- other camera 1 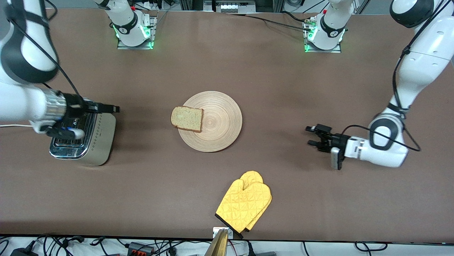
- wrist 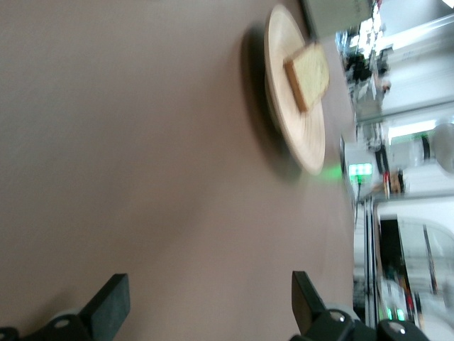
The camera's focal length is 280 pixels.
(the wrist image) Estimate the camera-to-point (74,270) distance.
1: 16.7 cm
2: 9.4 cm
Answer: 1: 16.7 cm
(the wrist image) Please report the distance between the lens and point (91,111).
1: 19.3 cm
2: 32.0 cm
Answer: 1: 19.3 cm
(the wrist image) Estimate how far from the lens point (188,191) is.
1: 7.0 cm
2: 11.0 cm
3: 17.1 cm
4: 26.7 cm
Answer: 4: 26.7 cm
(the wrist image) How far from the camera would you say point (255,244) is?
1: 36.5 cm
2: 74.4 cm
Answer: 1: 36.5 cm
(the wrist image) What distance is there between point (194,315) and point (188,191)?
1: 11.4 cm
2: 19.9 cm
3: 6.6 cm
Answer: 1: 11.4 cm
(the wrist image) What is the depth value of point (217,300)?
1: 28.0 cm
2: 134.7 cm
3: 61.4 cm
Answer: 1: 28.0 cm
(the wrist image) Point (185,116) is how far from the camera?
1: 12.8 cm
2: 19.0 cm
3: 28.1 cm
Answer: 3: 28.1 cm
